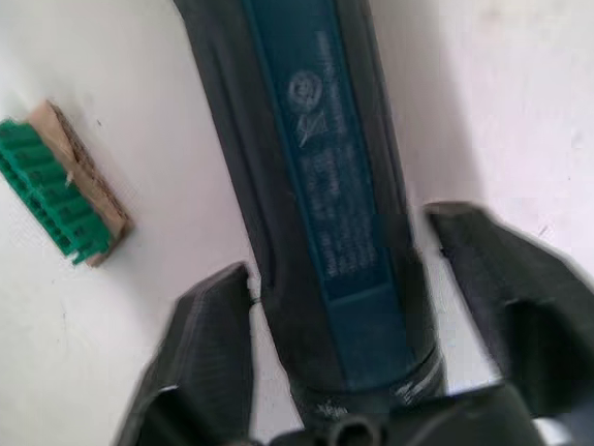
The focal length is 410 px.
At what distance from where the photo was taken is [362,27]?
7.7cm

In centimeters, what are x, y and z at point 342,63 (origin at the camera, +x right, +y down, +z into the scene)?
(0.8, -2.9, 7.5)

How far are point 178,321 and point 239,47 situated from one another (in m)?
0.053

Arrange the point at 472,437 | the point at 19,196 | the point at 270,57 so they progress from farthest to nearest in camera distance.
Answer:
the point at 19,196 > the point at 270,57 > the point at 472,437

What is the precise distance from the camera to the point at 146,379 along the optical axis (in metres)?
0.070

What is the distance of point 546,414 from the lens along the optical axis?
6.4 cm

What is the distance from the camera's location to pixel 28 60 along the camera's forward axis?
113mm

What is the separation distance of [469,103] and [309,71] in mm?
50

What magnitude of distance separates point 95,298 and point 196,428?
7.7cm

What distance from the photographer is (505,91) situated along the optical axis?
0.101 metres

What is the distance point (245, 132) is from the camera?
3.13 inches

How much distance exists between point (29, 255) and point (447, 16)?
5.34 inches

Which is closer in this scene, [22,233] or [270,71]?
[270,71]

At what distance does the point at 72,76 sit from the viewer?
11.2 cm

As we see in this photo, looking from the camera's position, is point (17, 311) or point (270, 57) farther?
point (17, 311)

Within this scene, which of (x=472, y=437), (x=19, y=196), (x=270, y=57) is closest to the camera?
(x=472, y=437)

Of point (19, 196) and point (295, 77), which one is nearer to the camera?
point (295, 77)

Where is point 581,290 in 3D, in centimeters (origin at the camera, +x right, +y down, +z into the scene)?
(4.5, 1.1, 6.3)

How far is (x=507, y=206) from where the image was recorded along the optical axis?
0.356 feet

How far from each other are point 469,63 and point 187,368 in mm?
94

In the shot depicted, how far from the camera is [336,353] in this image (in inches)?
3.50

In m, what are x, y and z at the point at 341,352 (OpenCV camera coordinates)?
(0.010, 0.028, 0.089)

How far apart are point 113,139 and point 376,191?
77mm
